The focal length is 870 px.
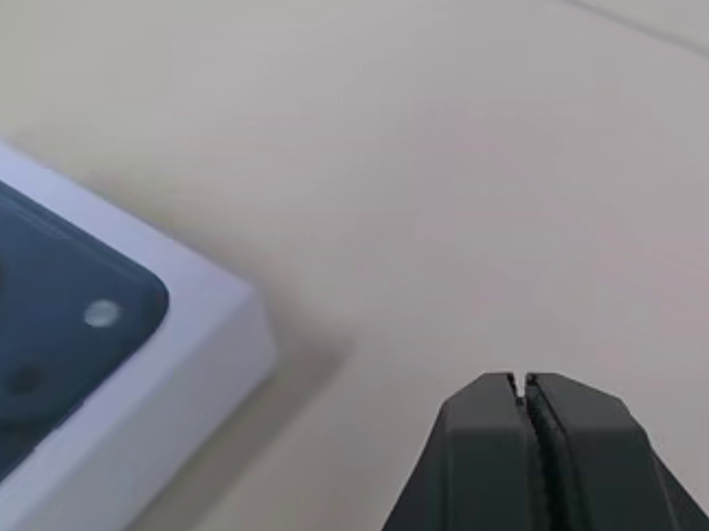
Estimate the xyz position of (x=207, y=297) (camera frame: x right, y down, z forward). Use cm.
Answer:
(-2.6, 0.6, 16.2)

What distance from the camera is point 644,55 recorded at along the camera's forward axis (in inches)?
8.89

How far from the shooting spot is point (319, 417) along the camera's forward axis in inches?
6.14

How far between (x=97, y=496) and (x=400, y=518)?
0.090m

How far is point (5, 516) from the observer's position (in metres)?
0.135

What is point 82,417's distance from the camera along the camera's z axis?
0.477 ft

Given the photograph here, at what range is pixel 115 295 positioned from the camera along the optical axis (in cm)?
16.2

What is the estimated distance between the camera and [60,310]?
161 mm

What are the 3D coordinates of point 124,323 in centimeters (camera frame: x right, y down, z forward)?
(-4.1, 1.1, 15.8)

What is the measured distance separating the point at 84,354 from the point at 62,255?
0.024 metres

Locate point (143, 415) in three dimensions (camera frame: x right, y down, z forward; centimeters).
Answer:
(-3.5, 2.6, 14.8)

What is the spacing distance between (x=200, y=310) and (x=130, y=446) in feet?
0.090

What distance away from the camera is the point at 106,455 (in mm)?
144

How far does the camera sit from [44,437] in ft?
0.470

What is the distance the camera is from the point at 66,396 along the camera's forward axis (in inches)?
5.84
